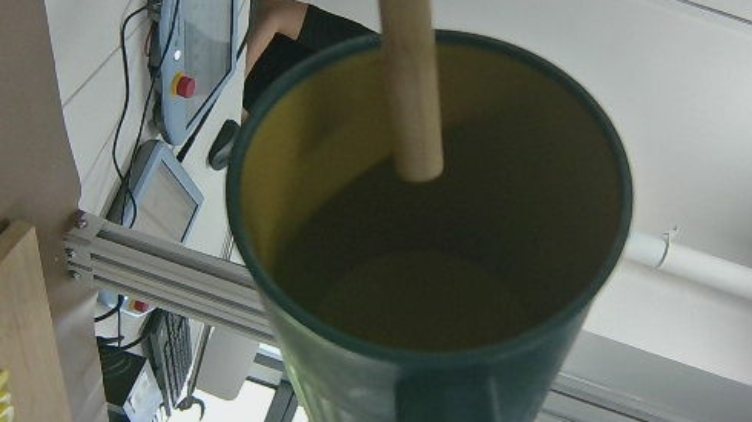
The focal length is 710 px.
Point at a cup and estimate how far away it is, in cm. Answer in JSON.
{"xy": [428, 304], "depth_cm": 18.9}
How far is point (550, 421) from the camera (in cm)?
58.9
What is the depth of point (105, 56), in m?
0.797
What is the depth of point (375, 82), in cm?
15.8
